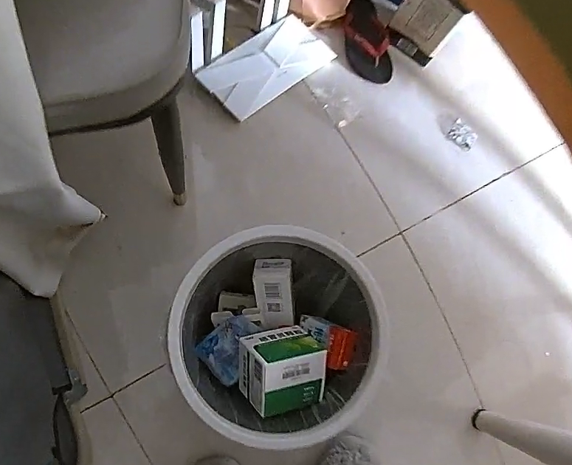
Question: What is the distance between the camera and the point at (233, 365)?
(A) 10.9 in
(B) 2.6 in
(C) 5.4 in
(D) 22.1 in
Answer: D

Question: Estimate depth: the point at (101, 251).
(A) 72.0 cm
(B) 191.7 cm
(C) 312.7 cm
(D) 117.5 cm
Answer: A

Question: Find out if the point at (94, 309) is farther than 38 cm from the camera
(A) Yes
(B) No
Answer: A

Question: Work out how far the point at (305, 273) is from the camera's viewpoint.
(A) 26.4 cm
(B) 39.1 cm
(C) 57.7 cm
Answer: C

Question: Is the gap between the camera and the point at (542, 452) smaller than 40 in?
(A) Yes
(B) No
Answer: A

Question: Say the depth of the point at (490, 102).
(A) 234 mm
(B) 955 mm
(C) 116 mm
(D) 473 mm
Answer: B

